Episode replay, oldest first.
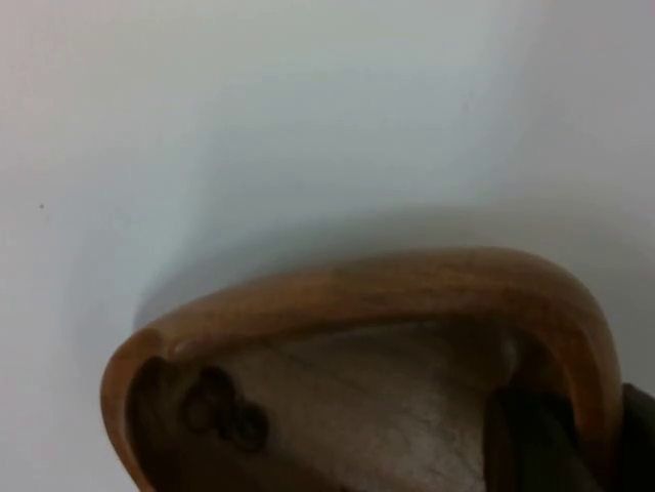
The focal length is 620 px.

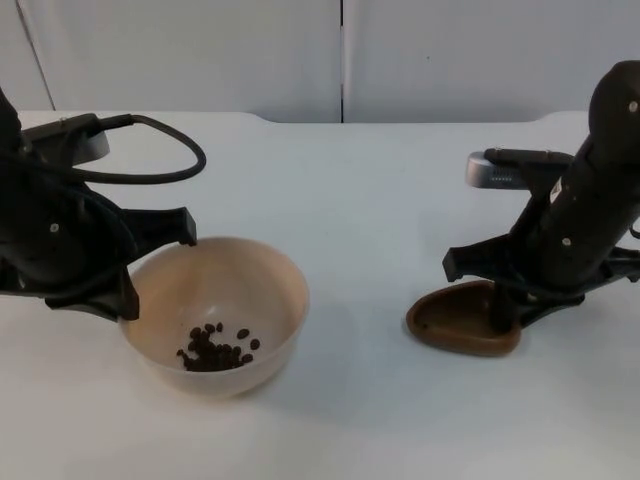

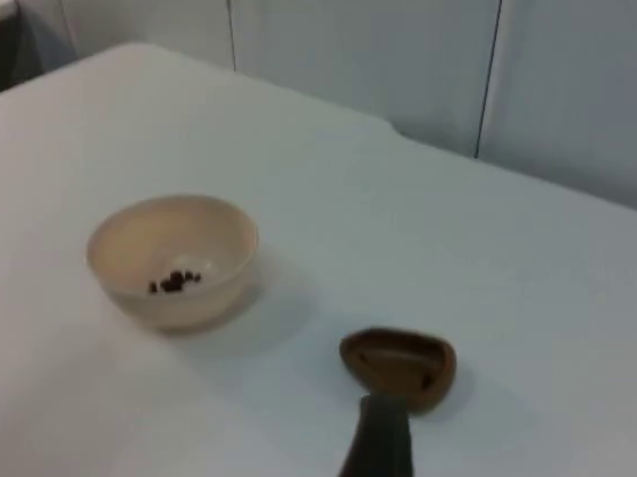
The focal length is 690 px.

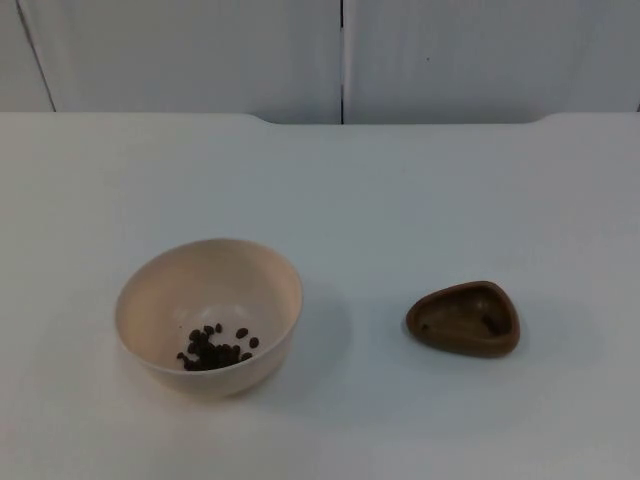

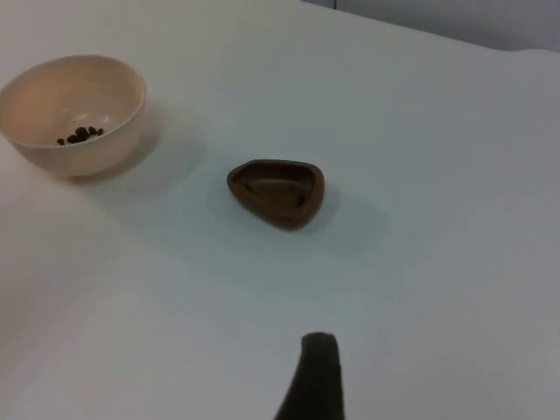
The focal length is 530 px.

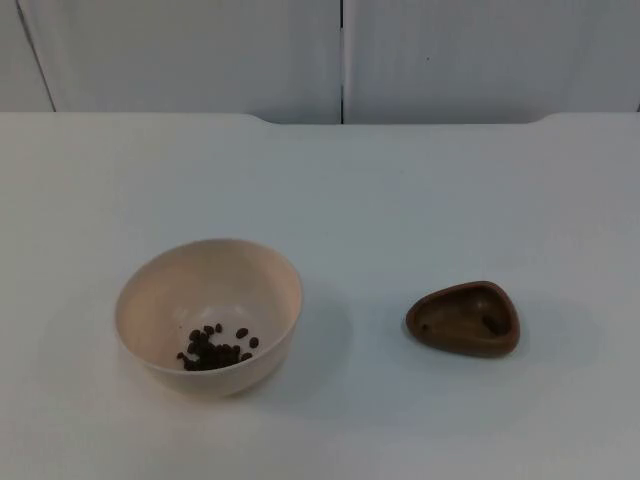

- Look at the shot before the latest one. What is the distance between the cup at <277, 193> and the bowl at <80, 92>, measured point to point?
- 25.2 cm or so.
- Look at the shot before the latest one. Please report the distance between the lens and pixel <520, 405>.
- 39.0 cm or so.
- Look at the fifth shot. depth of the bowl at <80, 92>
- About 58.2 cm.
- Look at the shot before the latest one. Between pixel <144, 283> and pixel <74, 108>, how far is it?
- Estimated: 24.2 cm.
